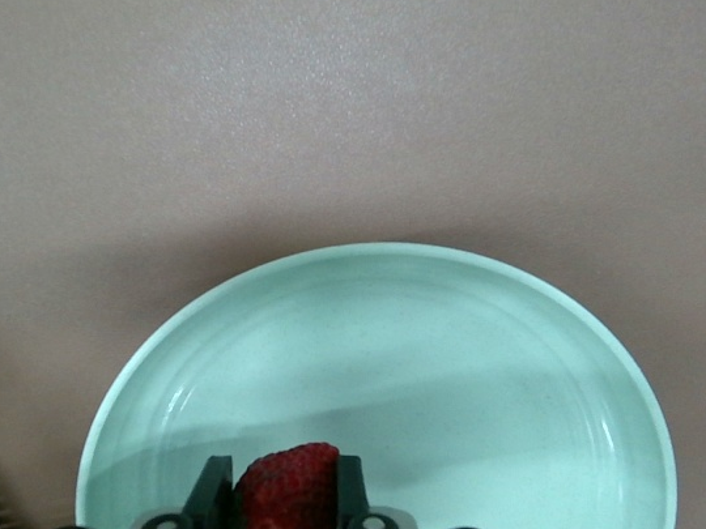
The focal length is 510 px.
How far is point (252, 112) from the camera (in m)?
0.159
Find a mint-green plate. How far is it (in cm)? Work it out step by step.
Pixel: (494, 412)
Edge pixels: (120, 374), (669, 444)
Size in pixels = sqrt((669 - 120)^2 + (444 - 374)^2) = 553 px
Physical size ≈ 17.4 cm
Distance from the camera = focal length * physical size / size in pixels = 510 * 17.4 / 553 = 16.0 cm
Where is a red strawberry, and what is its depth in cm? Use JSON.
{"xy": [285, 494], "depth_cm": 13.7}
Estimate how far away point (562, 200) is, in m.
0.165
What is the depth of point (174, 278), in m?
0.172
